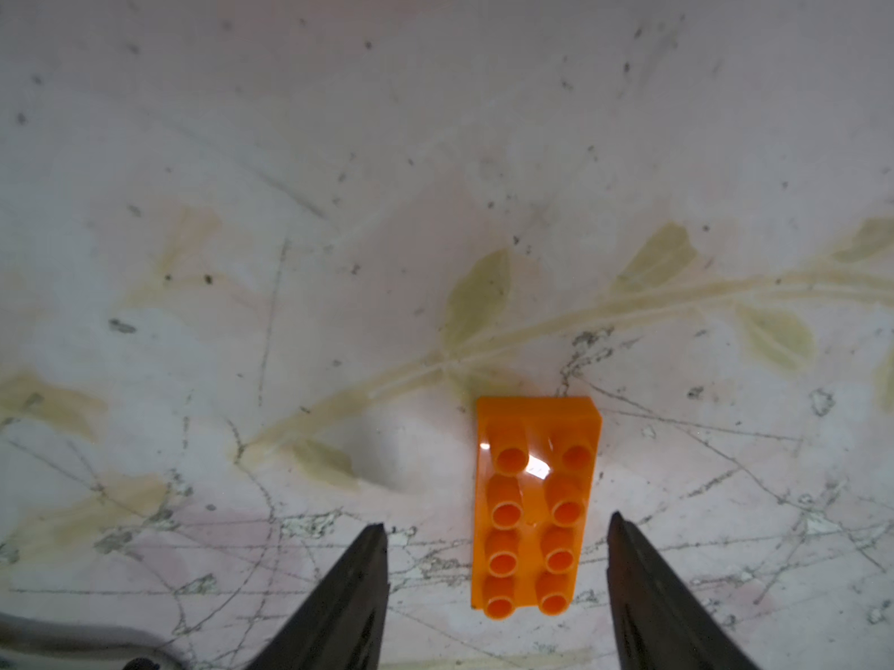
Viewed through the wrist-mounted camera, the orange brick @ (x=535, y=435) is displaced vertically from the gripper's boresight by 2.3 centimeters up.
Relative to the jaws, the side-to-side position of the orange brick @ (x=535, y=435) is 0.9 centimeters to the right.
